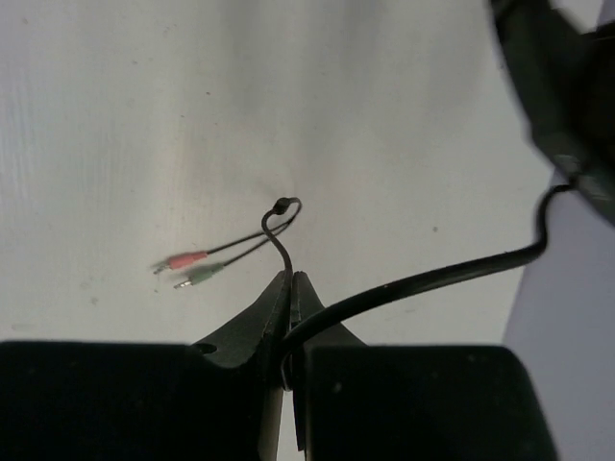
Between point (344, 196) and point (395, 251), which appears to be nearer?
point (344, 196)

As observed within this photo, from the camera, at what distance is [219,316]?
36.5 centimetres

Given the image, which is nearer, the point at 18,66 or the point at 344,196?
the point at 18,66

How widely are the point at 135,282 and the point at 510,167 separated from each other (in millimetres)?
477

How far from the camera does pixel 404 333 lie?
500 millimetres

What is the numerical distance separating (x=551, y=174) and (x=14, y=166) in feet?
2.080

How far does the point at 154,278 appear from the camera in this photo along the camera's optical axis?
0.325 metres

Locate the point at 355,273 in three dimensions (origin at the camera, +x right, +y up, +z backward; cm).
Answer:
(5.4, -4.2, -42.9)

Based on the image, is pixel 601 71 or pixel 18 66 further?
pixel 18 66

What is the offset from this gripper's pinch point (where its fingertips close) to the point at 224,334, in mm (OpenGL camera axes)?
(-12, -5, 67)

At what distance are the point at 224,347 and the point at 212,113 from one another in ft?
0.894

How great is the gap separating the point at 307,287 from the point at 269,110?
0.247 m

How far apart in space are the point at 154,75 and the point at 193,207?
107 millimetres

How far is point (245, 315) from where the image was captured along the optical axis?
0.312 ft

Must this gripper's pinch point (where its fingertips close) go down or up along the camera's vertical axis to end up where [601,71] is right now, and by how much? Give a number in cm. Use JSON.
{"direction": "up", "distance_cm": 6.9}

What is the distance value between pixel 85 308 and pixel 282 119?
0.231 m

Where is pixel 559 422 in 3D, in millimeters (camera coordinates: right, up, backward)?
(375, -277, -554)

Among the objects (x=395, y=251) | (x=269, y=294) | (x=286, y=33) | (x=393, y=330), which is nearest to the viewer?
(x=269, y=294)

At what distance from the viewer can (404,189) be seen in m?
0.427

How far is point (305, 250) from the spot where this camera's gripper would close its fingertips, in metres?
0.239

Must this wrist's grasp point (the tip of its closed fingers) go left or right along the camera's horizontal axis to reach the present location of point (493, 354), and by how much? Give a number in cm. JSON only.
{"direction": "right", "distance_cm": 2.3}

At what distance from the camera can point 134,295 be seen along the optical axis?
0.321 meters

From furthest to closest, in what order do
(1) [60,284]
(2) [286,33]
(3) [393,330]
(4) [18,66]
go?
1. (3) [393,330]
2. (2) [286,33]
3. (1) [60,284]
4. (4) [18,66]

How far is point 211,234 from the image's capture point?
13.29 inches

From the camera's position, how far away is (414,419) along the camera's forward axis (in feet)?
0.097

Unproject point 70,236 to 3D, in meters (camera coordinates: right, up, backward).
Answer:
(-0.182, 0.000, -0.285)

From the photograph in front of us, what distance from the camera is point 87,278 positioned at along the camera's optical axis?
0.300 m
